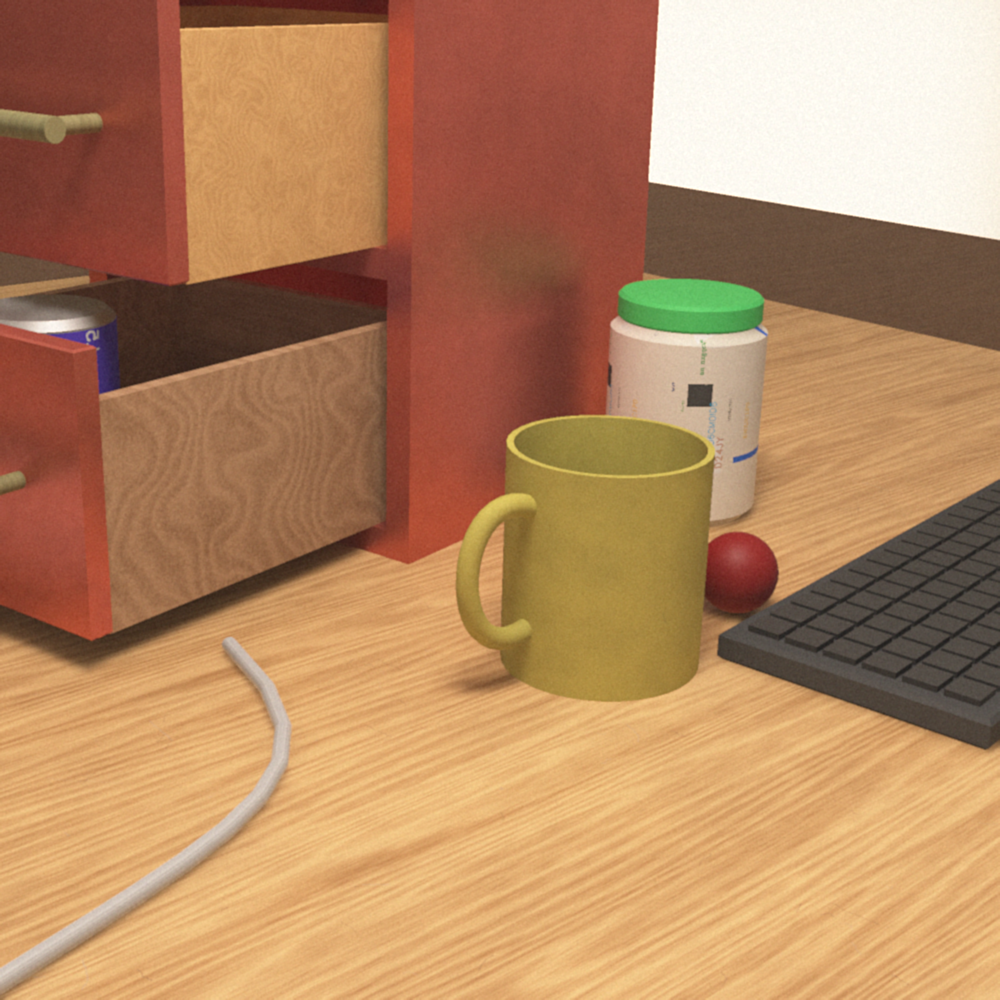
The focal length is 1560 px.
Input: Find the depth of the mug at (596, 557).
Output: 64.9 cm.
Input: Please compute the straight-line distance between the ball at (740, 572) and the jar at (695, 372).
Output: 14.3 cm.
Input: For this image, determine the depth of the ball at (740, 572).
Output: 74.2 cm.
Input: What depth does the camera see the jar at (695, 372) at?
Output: 84.1 cm.
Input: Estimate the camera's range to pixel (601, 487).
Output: 63.9 cm.
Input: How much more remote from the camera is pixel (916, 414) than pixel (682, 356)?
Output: 27.2 cm.
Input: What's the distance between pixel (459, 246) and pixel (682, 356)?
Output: 13.8 cm.
